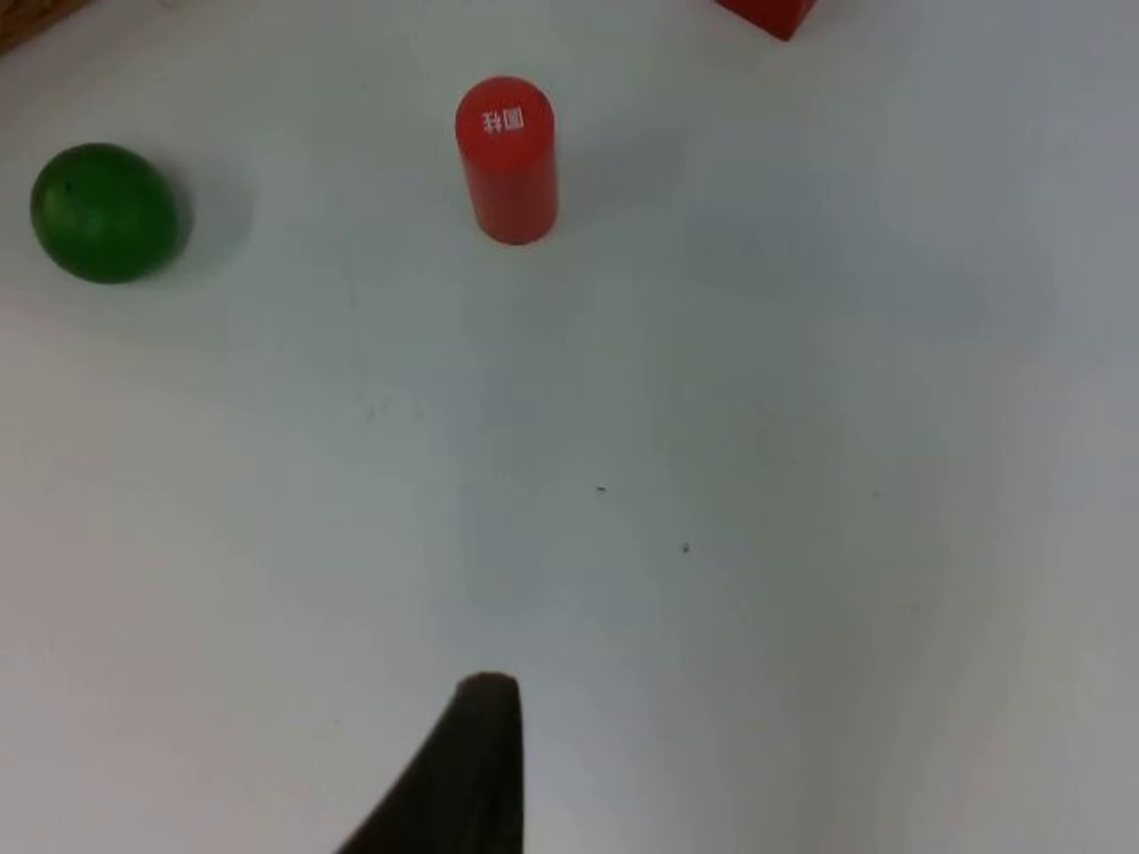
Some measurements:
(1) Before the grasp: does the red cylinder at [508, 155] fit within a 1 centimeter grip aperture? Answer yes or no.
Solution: no
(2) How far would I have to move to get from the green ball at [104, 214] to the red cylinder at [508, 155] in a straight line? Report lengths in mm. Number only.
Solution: 128
